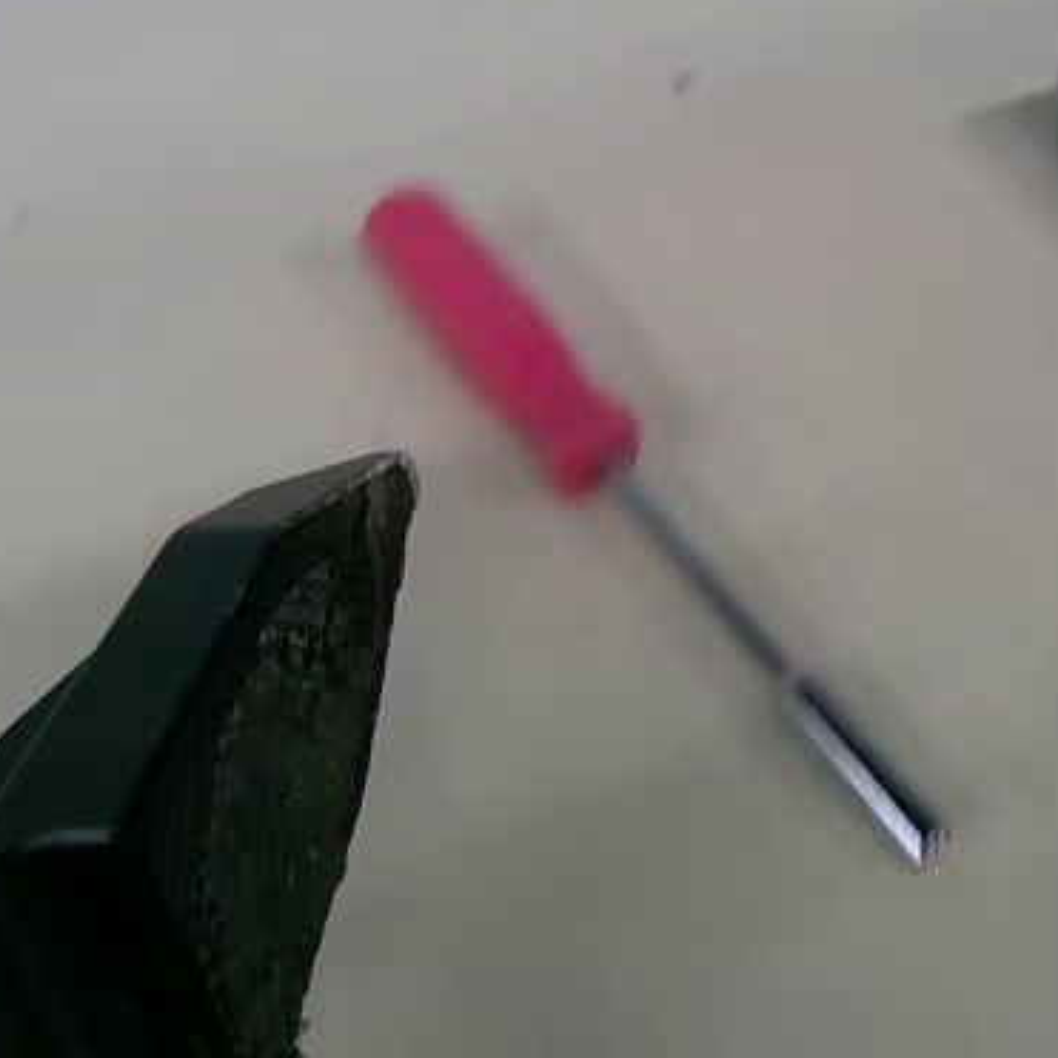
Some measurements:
- Relative to the pink handle, is the thin metal shaft on the left or the right in the image?
Options: right | left
- right
- In the image, is the pink handle down or up with respect to the thin metal shaft?
Options: down | up
- up
- is the pink handle too wide for a gripper opening of 0.04 m?
Options: Yes | No
- No
